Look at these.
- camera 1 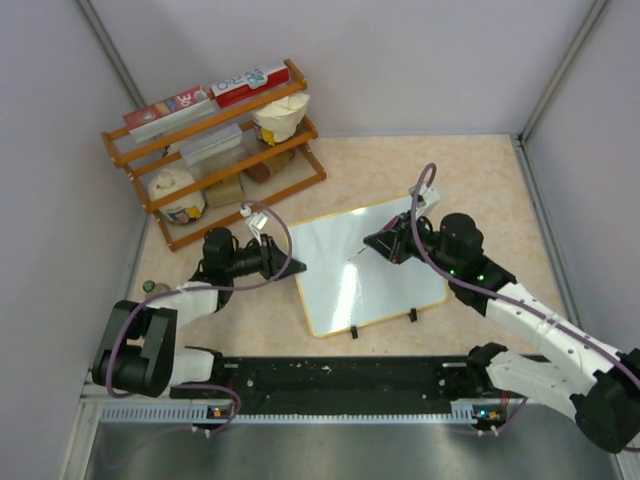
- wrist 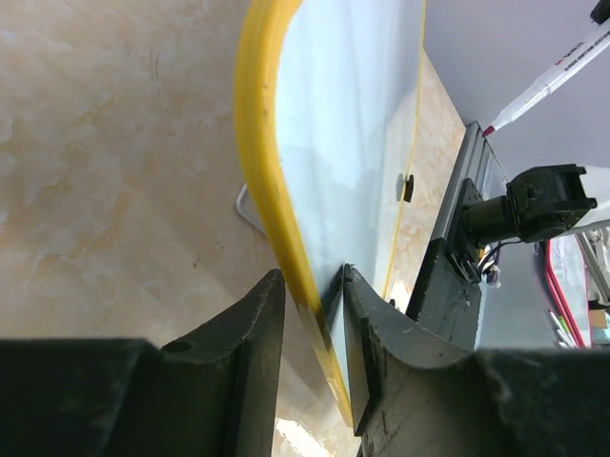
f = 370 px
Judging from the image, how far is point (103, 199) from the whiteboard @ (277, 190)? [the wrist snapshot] 17.2 centimeters.
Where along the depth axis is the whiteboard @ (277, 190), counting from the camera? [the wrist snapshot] 7.0 centimeters.
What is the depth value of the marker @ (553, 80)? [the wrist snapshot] 18.0 centimeters.
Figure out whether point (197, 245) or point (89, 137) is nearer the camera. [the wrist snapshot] Point (89, 137).
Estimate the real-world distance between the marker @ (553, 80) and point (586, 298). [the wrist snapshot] 110.7 centimeters.
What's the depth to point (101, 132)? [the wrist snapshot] 21.2 centimeters.
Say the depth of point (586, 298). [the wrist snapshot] 103.0 centimeters.
